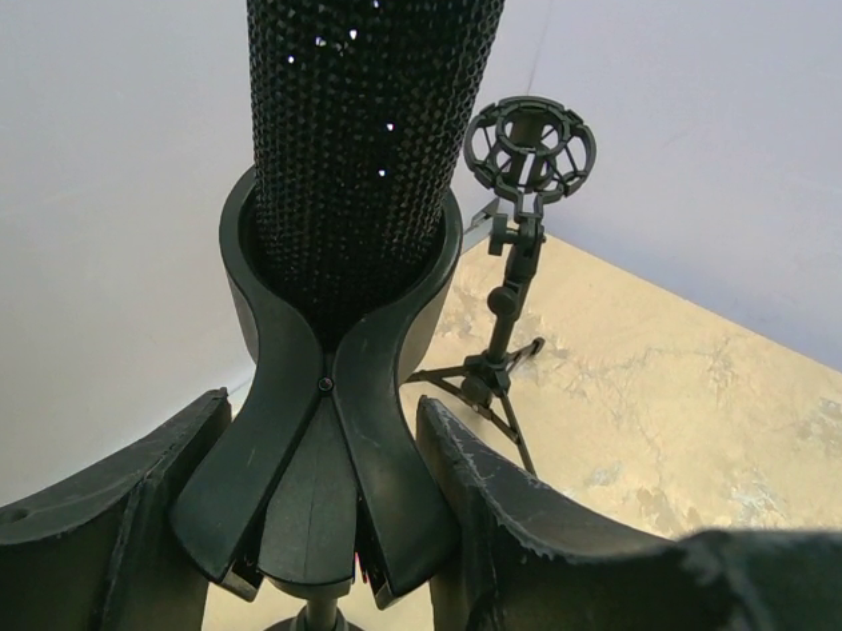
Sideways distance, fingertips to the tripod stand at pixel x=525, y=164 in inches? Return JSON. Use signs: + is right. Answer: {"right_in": 5.2}
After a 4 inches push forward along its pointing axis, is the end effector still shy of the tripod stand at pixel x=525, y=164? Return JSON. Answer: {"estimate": true}
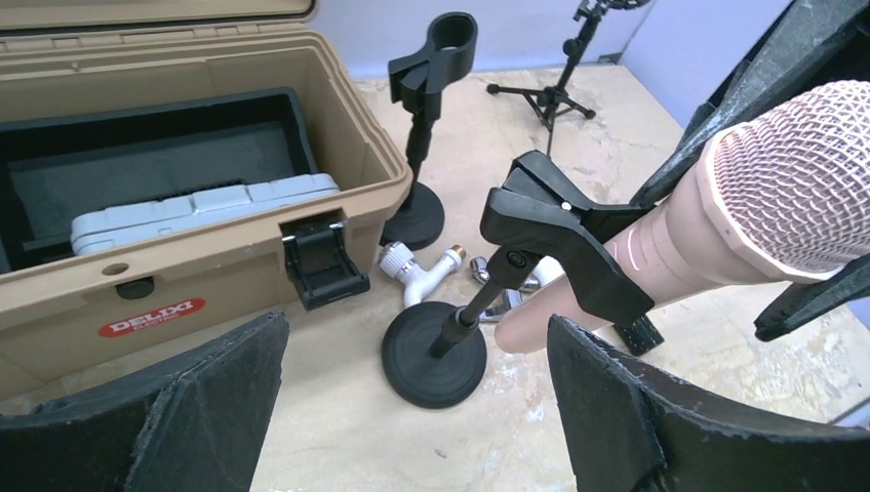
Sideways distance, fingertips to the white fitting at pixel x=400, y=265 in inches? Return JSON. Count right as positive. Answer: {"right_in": -1.5}
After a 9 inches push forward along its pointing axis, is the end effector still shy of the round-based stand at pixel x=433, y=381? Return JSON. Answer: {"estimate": false}
